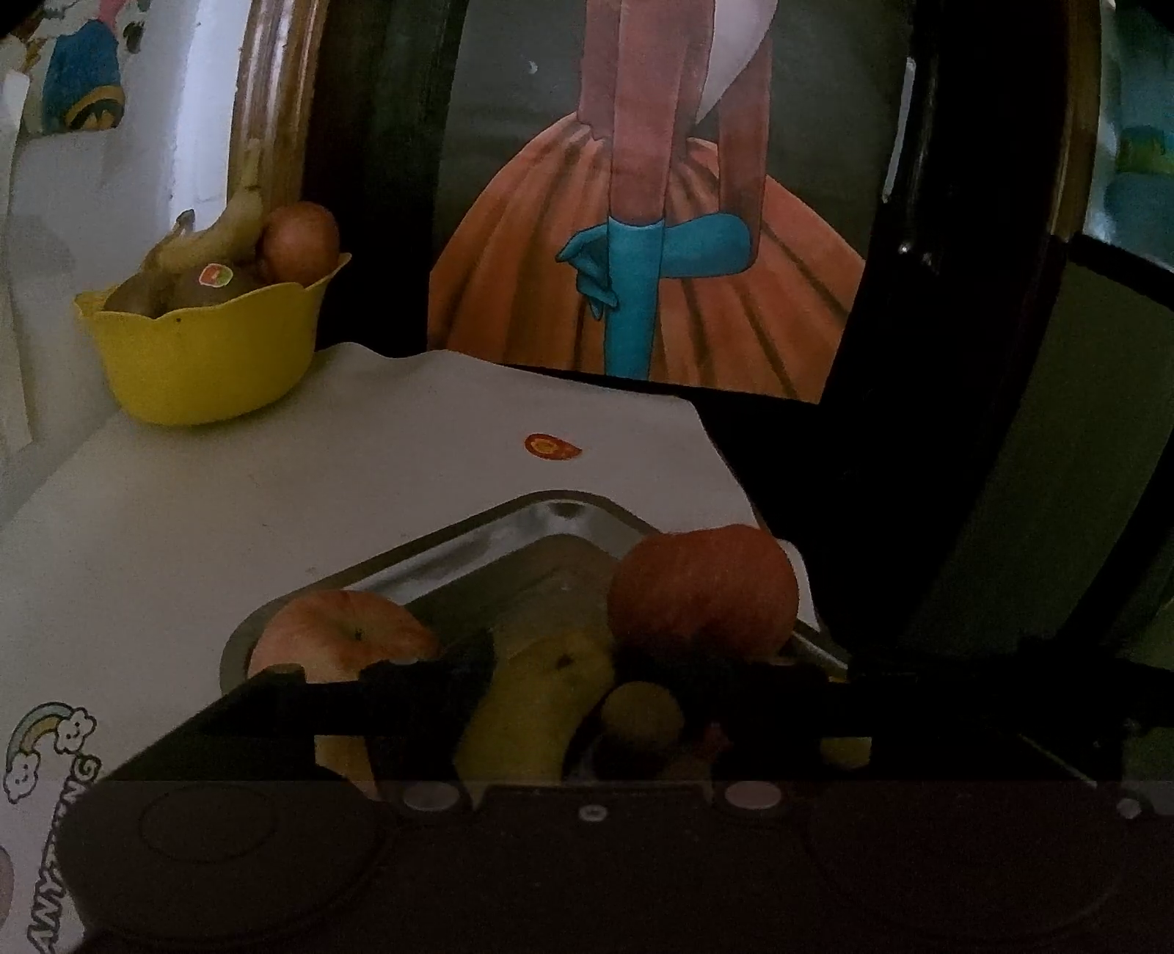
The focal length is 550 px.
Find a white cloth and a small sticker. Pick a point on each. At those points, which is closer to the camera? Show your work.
White cloth: pixel (144, 551), depth ≈ 21.3 cm
Small sticker: pixel (552, 448), depth ≈ 36.5 cm
Compare the depths: 21.3 < 36.5
Closer to the camera: white cloth
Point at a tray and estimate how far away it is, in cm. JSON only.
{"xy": [519, 571], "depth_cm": 25.4}
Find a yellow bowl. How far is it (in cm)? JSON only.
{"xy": [189, 365], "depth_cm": 26.0}
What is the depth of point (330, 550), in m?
0.246
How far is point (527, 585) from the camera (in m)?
0.247
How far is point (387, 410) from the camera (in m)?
0.374
